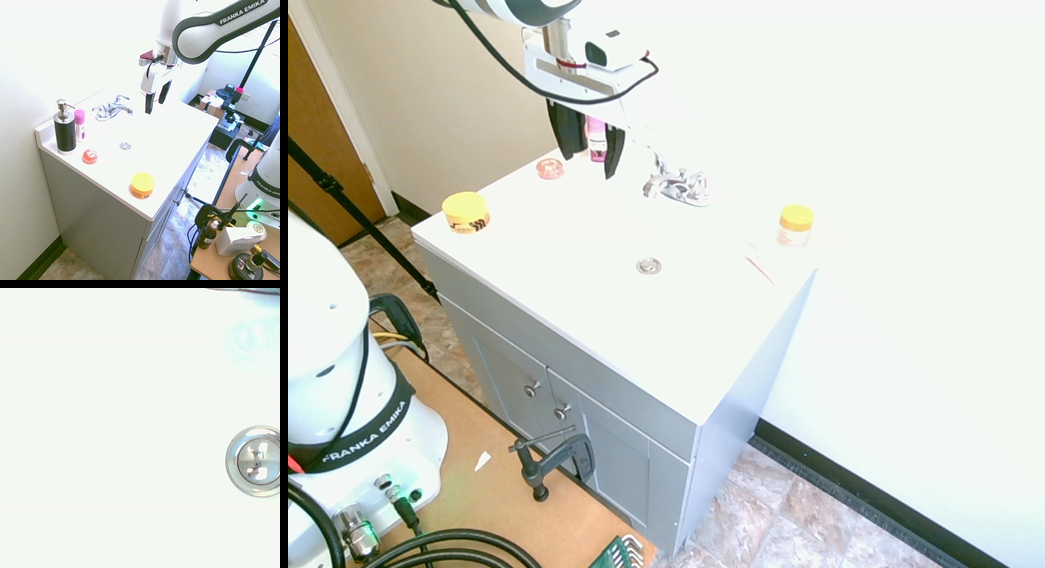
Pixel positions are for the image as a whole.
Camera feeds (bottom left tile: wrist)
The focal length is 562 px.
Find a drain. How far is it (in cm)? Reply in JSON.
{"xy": [261, 461], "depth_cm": 47.7}
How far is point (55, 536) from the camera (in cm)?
48.6
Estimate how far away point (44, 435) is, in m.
0.49
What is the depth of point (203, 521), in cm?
48.2
